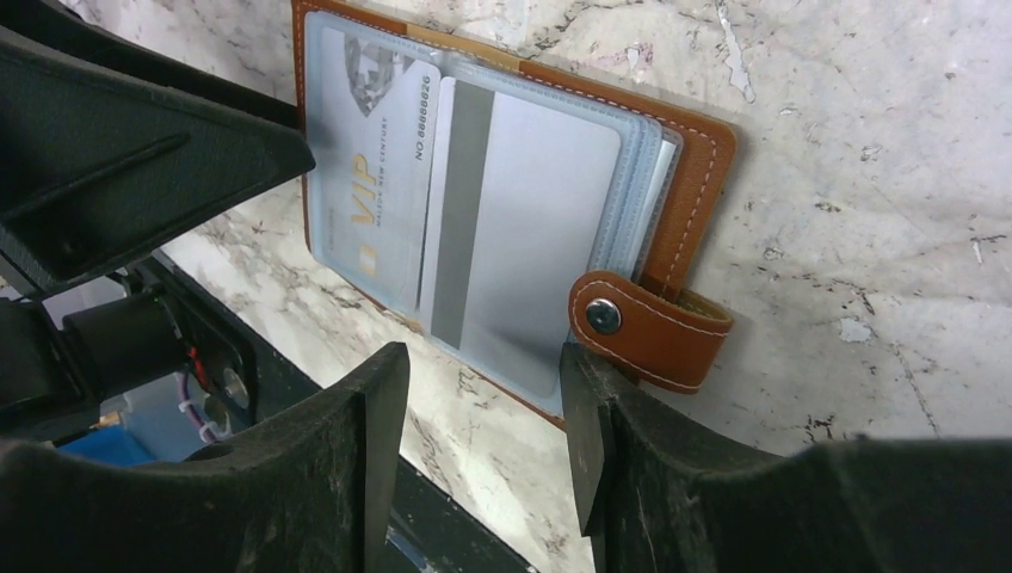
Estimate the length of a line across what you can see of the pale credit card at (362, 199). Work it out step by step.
True size ≈ 8.7 cm
Opposite edges: (354, 283), (379, 45)
Size in pixels = √((379 - 354)² + (283 - 45)²) = 239 px
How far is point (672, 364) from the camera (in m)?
0.12
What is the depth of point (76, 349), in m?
0.32
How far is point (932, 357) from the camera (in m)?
0.10
